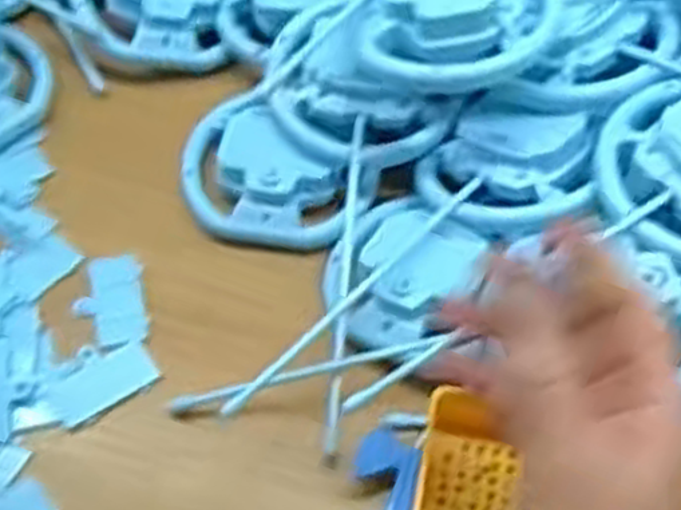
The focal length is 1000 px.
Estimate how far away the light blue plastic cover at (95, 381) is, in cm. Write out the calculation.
Opposite edges: (50, 412), (149, 353)
Actual size ≈ 5.6 cm
Apparent size = √((149 - 50)² + (412 - 353)²) = 115 px
Distance from the camera = focal length · actual size / apparent size = 1000 · 5.6 / 115 = 48.7 cm
